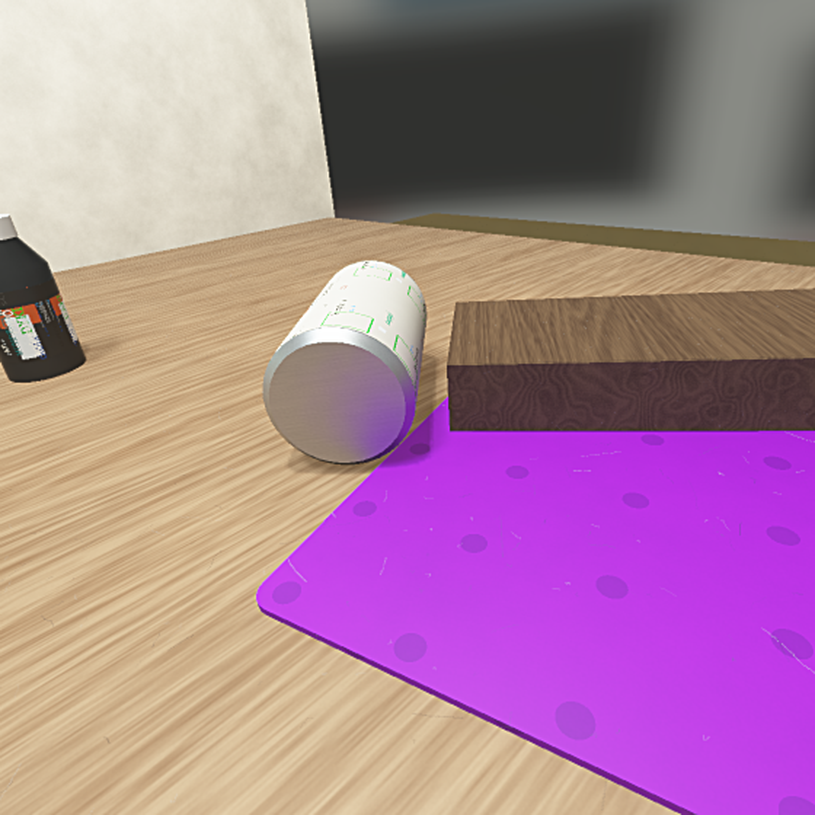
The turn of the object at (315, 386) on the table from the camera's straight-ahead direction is 7 degrees.
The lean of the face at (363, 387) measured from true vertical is 0 degrees.
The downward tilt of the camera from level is 28 degrees.
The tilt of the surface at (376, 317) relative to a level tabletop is 30 degrees.
